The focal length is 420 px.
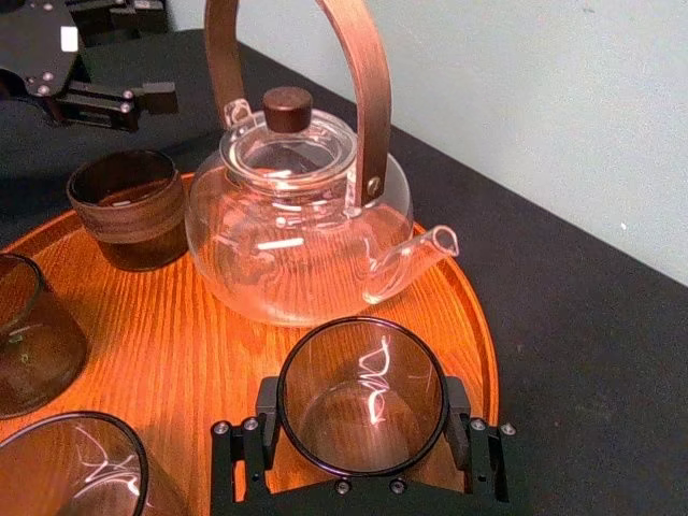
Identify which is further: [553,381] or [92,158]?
[92,158]

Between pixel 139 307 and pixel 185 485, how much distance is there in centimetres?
12.5

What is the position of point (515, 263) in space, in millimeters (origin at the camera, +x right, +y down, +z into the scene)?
(124, 0, 309)

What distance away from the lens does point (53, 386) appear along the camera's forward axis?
0.23 m

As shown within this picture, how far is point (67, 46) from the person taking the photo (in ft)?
0.84

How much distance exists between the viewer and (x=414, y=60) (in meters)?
0.41

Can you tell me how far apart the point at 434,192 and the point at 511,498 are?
0.28 m

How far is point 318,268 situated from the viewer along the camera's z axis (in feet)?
0.75

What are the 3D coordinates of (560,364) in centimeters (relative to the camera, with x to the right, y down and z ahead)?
(12.6, 5.9, 24.8)

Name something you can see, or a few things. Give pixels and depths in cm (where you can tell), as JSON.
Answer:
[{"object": "glass", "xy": [362, 397]}, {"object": "tray", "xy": [199, 337], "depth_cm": 26.2}]

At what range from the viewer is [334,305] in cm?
24.1

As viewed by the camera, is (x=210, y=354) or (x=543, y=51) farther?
(x=543, y=51)

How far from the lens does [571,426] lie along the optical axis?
22.1 cm

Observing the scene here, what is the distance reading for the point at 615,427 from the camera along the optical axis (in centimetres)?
22.1

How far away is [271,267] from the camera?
0.753 feet

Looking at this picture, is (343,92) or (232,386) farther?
(343,92)

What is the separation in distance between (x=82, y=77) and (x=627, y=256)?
0.40 meters

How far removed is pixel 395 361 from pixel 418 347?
0.058 ft
